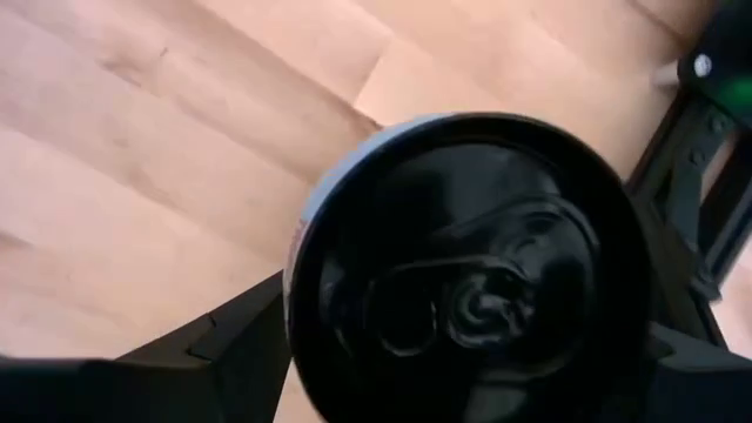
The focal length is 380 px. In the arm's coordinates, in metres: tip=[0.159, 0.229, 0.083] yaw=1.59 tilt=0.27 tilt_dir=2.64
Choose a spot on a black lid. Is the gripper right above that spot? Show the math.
Black lid: at (470, 282)
Going straight down, the gripper lands at: (412, 278)
Offset right in the picture ≈ 0.007 m
Offset up in the picture ≈ 0.007 m
Picture right, in the arm's axes = (cos(yaw), sin(yaw)) = (cos(1.59), sin(1.59)) = (-0.019, 1.000)
Picture up, in the arm's axes = (-sin(yaw), cos(yaw)) = (-1.000, -0.019)
Move = offset right × picture right + offset up × picture up = 0.007 × (-0.019, 1.000) + 0.007 × (-1.000, -0.019) = (-0.007, 0.007) m
Goal = tip + move = (0.159, 0.229) + (-0.007, 0.007) = (0.152, 0.236) m
Distance to move = √((-0.007)² + 0.007²) = 0.010 m
Lined up (within 0.02 m)? 0.010 < 0.02, so yes
